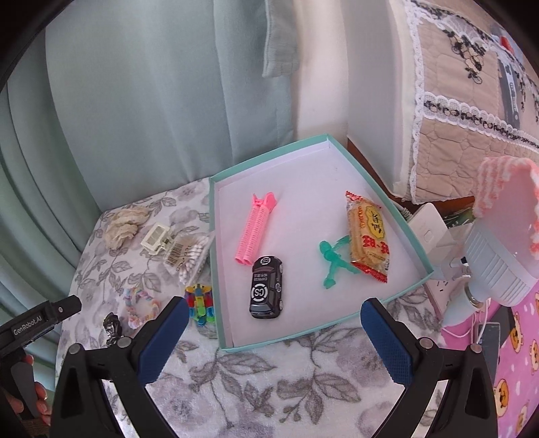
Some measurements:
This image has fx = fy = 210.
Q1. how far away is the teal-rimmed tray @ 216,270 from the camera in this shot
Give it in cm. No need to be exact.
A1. about 25 cm

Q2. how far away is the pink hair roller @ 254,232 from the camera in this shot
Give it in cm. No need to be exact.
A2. about 26 cm

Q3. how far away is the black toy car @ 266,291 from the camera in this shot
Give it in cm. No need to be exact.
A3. about 20 cm

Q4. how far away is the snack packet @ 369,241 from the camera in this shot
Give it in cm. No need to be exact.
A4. about 20 cm

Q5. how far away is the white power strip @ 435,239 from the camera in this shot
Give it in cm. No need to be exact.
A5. about 23 cm

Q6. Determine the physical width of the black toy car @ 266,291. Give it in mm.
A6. about 34 mm

